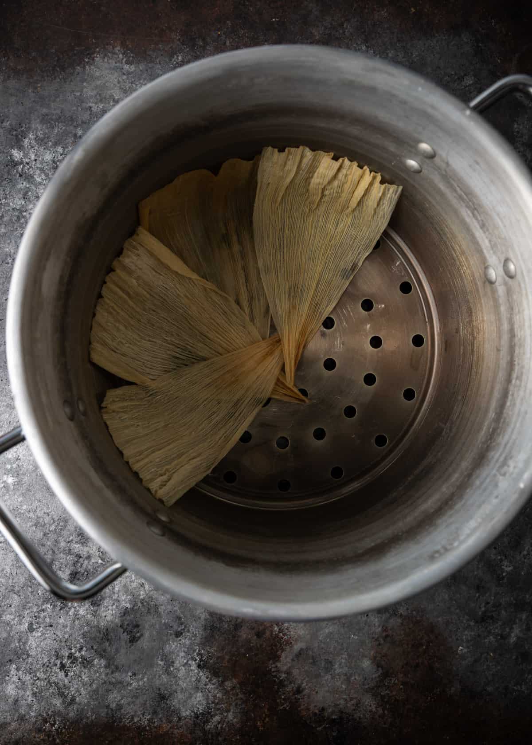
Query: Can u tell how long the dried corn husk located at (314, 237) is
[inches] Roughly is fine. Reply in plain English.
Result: I'd guess 7in.
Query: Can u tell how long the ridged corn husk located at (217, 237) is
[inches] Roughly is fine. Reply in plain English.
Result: I'd guess 7in.
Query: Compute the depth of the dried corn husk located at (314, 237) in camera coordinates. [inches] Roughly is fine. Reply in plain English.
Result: Close to 25in.
